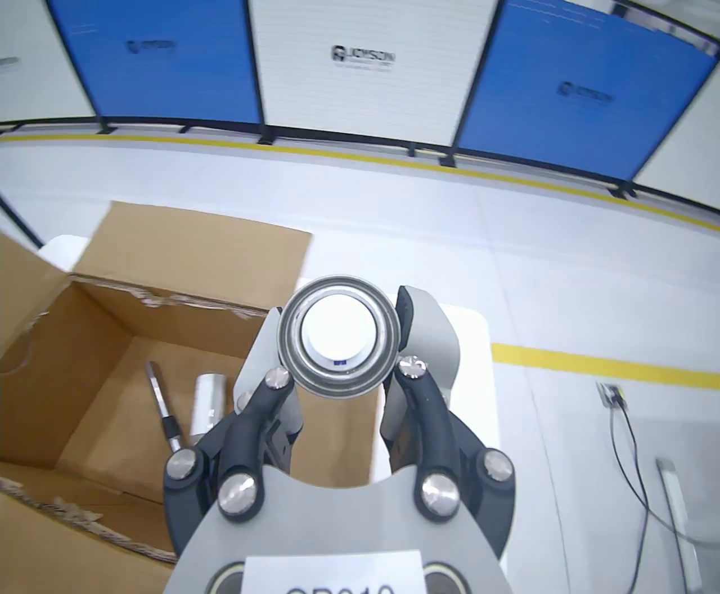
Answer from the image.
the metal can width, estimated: 45 mm
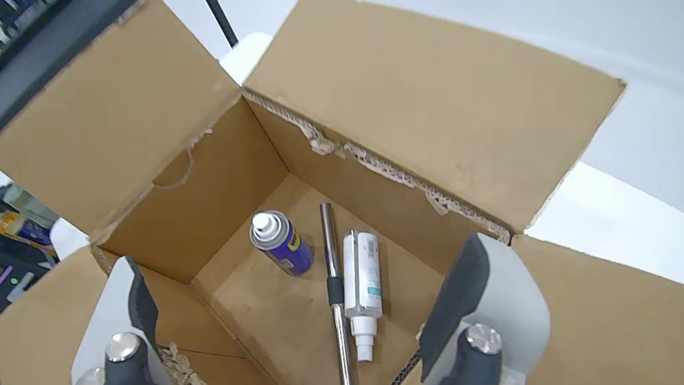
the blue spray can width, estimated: 39 mm
